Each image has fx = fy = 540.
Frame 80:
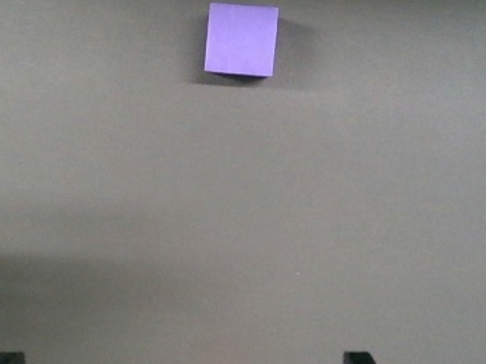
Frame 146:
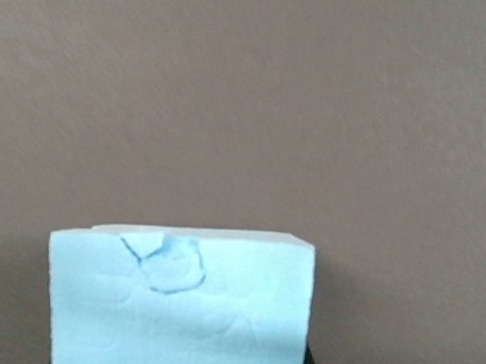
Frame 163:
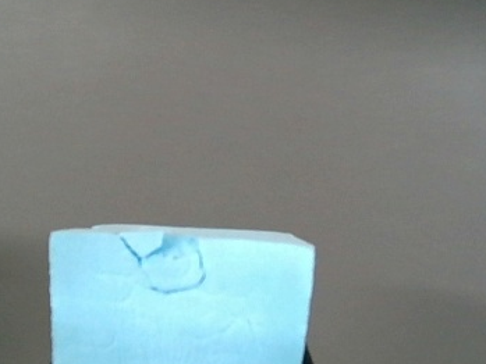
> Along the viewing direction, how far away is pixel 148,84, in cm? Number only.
49.5
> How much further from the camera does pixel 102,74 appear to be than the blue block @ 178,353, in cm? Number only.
38.1
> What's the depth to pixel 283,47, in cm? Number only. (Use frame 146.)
18.6
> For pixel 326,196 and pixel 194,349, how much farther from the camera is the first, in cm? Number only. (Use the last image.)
39.2
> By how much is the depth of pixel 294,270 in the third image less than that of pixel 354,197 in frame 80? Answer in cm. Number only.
45.0
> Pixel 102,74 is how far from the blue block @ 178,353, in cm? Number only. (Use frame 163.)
42.1
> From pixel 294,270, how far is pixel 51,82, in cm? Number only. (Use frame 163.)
44.1
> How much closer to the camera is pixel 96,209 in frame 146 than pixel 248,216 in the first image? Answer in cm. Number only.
38.1
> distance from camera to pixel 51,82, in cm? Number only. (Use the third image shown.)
49.4
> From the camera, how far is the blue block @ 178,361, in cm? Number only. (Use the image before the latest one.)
12.3
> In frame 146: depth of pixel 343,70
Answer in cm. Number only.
18.7
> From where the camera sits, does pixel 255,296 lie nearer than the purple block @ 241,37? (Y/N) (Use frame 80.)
N
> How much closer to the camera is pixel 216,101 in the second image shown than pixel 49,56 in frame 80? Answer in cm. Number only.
34.7
